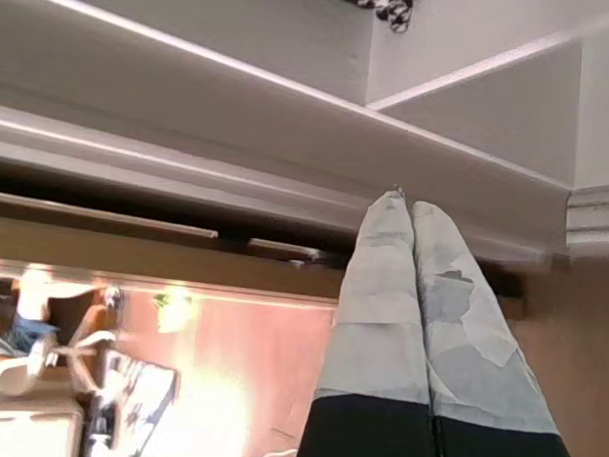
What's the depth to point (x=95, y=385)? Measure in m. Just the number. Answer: 3.235
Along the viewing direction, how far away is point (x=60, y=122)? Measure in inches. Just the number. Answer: 19.5
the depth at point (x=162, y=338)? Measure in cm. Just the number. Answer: 266.9
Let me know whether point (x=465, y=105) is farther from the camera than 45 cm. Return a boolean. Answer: true
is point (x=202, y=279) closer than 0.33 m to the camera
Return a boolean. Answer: false
